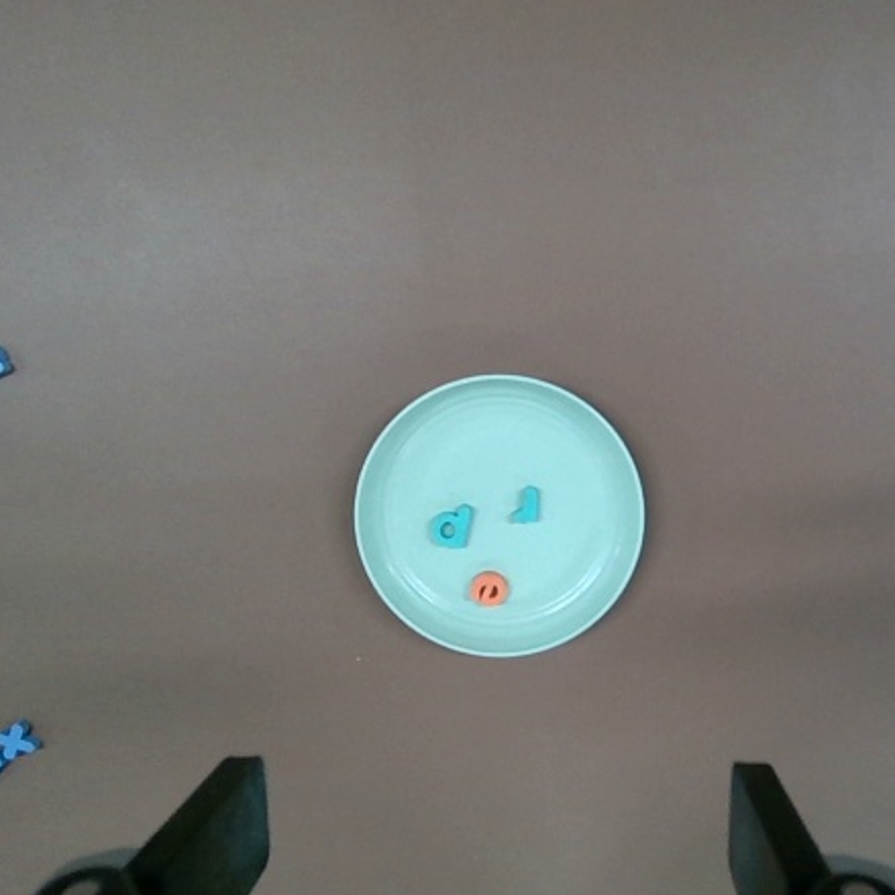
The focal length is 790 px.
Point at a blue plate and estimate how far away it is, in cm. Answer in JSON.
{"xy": [500, 490], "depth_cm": 56.0}
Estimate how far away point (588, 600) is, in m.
0.566
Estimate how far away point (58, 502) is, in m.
0.558
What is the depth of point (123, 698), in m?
0.589
